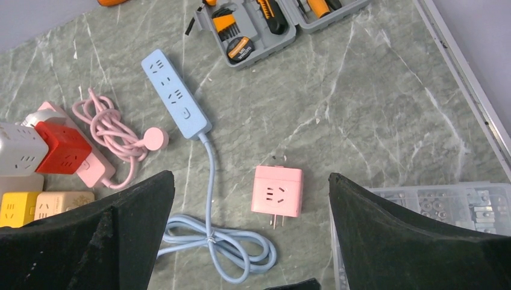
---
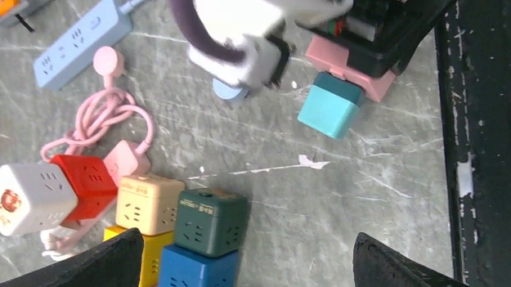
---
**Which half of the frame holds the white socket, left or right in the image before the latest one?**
Left

